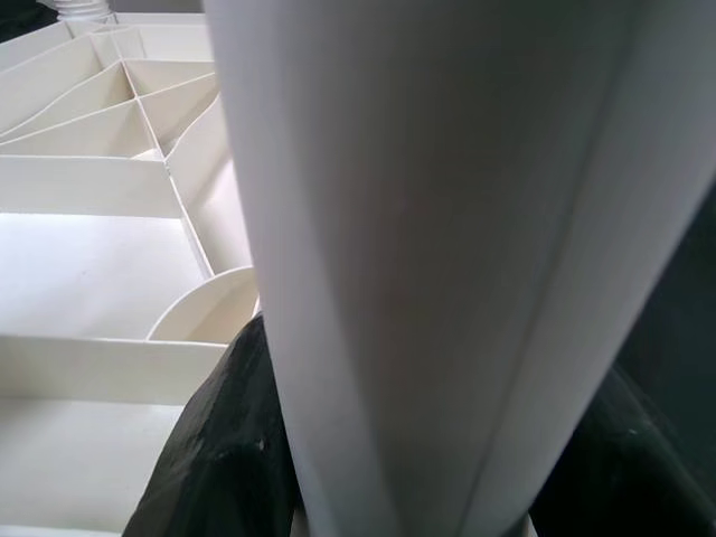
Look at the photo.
depth diff the point at 44,433 - the point at 483,145	10.2 cm.
the point at 63,498 z-depth	12.8 cm.
range to the point at 584,145	4.1 cm.
depth of the point at 162,226	23.5 cm.
range to the point at 141,205	24.0 cm.
